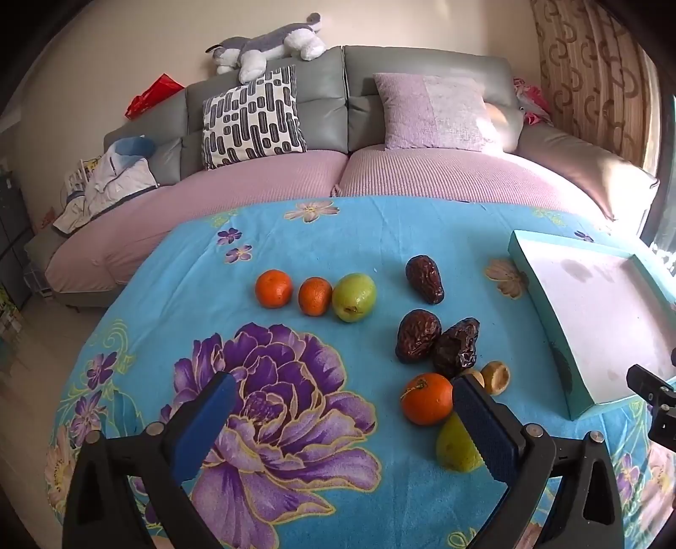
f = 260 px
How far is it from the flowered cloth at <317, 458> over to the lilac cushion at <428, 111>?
approx. 90.3 centimetres
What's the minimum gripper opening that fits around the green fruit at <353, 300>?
approx. 4.5 centimetres
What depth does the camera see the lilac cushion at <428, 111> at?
approx. 63.8 centimetres
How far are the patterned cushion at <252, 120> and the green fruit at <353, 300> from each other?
approx. 84.0 centimetres
